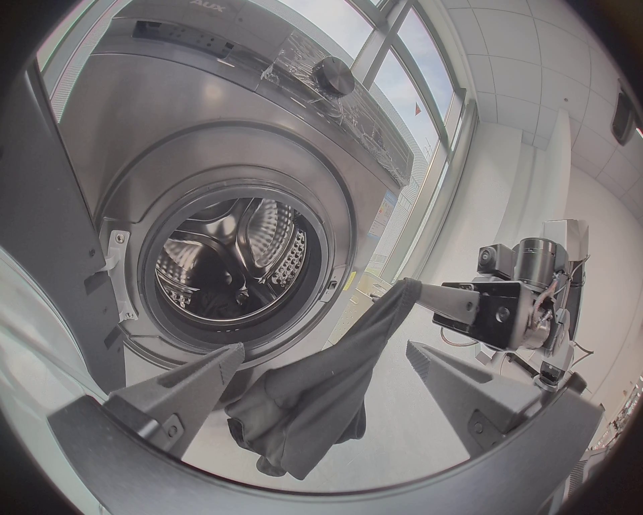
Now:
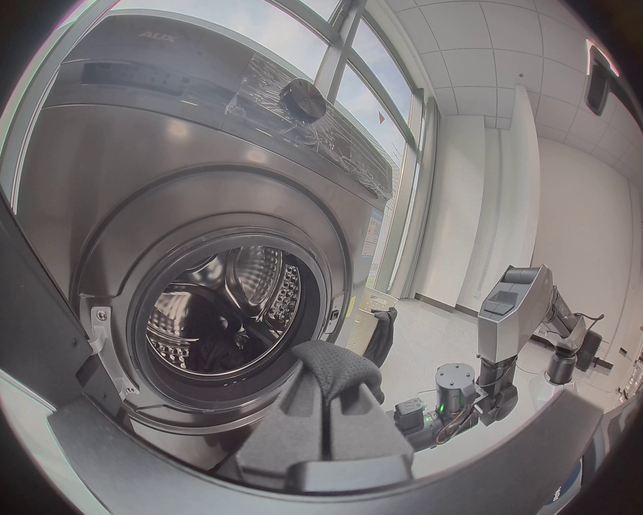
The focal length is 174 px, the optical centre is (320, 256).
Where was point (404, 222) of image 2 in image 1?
[422, 219]
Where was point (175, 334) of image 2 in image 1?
[180, 281]
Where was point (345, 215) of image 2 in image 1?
[358, 190]
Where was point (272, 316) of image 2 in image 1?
[275, 280]
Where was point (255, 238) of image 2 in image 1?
[270, 192]
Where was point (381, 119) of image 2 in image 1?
[417, 111]
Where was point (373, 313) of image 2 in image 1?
[371, 297]
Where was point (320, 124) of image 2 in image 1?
[347, 100]
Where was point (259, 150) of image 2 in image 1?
[287, 114]
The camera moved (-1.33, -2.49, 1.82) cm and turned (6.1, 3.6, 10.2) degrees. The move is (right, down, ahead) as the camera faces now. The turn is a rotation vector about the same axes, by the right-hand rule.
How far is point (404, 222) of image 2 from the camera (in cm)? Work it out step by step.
In image 1: (422, 219)
Lens distortion: too large to triangulate
Depth ≈ 183.9 cm
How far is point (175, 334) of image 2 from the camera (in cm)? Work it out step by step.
In image 1: (180, 281)
Lens distortion: too large to triangulate
Depth ≈ 37.6 cm
